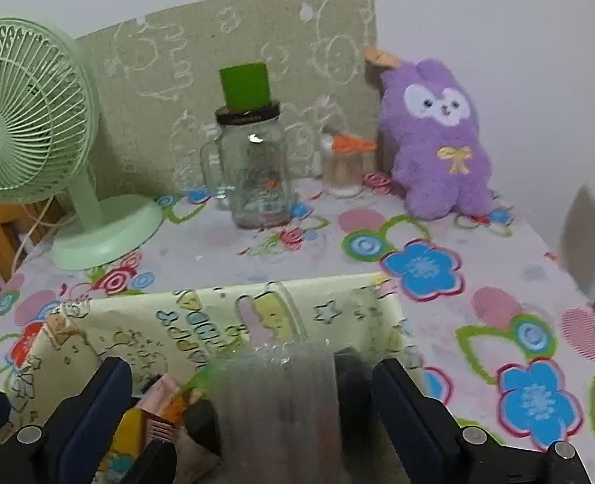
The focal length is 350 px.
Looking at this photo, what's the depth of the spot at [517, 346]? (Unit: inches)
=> 9.4in
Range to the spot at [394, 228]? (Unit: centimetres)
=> 39.1cm
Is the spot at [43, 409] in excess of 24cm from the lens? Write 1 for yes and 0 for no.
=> 0
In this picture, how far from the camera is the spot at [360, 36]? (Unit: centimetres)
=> 42.1cm
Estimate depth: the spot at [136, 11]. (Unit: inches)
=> 14.7in
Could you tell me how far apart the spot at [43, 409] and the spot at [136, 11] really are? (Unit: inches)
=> 19.2in
